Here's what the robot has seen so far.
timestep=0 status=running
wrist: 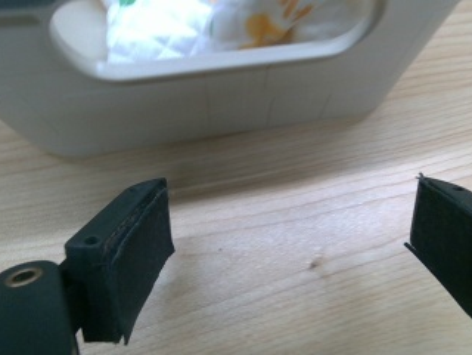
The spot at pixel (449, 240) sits 77 mm from the camera.
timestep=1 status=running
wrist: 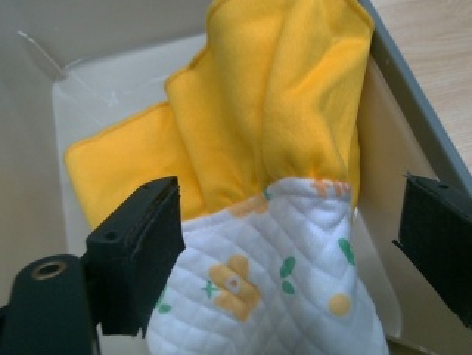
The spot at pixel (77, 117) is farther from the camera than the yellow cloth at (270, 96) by 117 mm.
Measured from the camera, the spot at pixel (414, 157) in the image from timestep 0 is 145 mm away.
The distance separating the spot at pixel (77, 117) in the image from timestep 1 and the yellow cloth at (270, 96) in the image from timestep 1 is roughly 169 mm.
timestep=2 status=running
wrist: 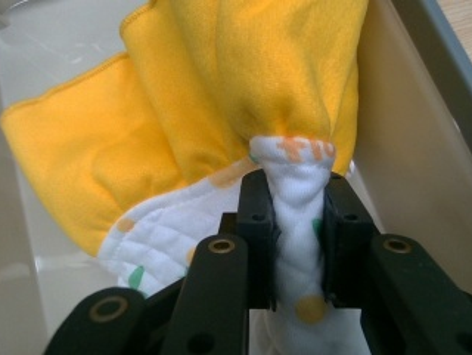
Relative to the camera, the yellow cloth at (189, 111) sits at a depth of 106 mm.
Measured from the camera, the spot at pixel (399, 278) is 59 mm away.
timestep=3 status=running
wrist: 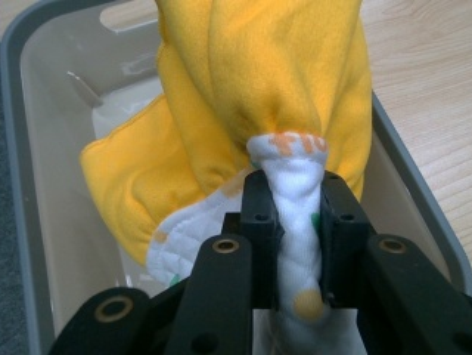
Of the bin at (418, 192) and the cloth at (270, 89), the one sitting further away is the bin.
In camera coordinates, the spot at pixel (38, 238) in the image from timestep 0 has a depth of 128 mm.
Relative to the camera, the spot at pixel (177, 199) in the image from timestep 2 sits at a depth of 110 mm.
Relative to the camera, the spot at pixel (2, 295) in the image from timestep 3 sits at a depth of 864 mm.
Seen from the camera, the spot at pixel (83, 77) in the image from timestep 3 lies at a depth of 262 mm.
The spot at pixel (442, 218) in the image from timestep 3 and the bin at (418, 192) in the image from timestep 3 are 16 mm apart.
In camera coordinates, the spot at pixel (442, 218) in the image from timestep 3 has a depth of 142 mm.
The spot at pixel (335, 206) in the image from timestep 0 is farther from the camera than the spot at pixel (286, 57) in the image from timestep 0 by 36 mm.
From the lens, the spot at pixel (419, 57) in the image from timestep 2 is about 99 mm away.
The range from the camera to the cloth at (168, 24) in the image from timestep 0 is 140 mm.
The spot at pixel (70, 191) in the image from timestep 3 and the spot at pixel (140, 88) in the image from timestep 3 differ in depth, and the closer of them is the spot at pixel (70, 191) in the image from timestep 3.
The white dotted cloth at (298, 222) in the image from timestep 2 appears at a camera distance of 81 mm.
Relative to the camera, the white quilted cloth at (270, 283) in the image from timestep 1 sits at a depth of 129 mm.
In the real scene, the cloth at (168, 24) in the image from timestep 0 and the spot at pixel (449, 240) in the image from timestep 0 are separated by 132 mm, point to point.
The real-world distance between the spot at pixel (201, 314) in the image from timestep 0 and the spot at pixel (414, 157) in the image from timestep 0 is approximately 116 mm.
